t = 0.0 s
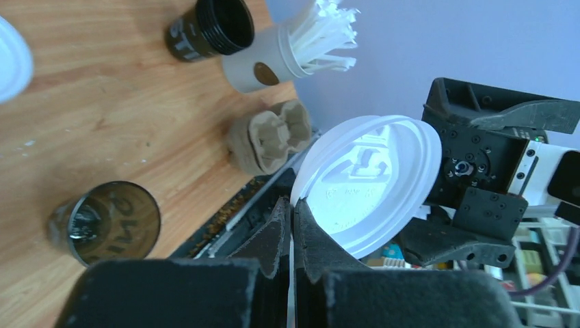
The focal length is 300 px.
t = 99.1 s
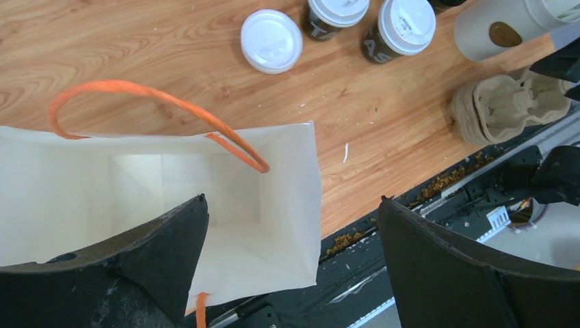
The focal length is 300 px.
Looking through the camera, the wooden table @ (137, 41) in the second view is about 16.5 in away.
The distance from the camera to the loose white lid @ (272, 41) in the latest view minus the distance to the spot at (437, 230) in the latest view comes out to 13.3 in.
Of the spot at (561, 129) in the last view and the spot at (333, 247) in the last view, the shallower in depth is the spot at (333, 247) in the last view.
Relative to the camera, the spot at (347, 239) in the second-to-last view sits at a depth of 6.8 in.
